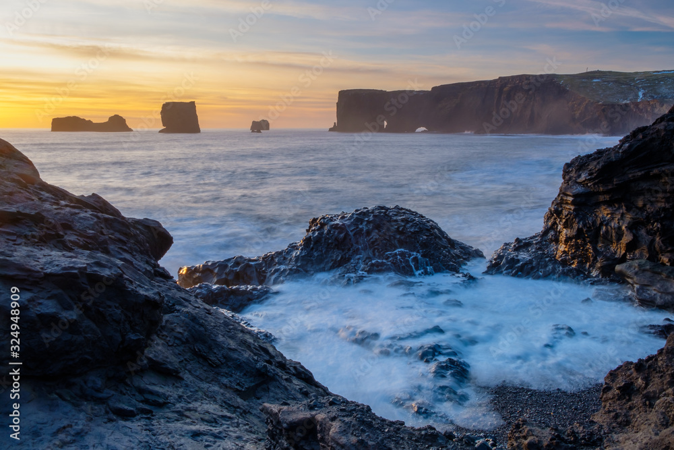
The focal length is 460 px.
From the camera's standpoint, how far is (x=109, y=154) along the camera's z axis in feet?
156

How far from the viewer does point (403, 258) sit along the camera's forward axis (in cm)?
891

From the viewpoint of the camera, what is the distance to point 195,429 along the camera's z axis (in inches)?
108

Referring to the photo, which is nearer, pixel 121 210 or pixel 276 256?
pixel 276 256

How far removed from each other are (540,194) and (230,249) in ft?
43.2

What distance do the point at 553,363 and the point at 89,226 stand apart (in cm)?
519

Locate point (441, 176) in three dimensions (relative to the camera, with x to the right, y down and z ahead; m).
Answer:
(6.11, -2.85, 27.09)

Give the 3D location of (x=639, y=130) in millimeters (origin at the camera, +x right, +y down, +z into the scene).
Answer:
(5464, -1705, 8344)

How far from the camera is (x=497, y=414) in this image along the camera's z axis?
4.48 m

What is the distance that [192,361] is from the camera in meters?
3.45

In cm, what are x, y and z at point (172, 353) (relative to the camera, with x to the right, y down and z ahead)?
(-120, 94, 338)

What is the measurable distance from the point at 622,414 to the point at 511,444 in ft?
3.45

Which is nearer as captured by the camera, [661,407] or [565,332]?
[661,407]

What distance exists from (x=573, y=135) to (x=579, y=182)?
233ft

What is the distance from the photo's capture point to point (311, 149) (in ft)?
179

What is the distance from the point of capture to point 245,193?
21.4 meters

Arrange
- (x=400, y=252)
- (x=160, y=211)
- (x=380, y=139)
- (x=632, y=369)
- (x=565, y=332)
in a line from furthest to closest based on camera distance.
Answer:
(x=380, y=139)
(x=160, y=211)
(x=400, y=252)
(x=565, y=332)
(x=632, y=369)

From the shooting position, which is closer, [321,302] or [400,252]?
[321,302]

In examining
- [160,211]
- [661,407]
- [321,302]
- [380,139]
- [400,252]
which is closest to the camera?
[661,407]

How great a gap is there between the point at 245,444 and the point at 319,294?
5.24 meters

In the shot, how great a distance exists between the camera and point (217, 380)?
3.39 meters

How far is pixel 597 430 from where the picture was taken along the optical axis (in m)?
3.42

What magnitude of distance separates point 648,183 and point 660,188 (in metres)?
0.22
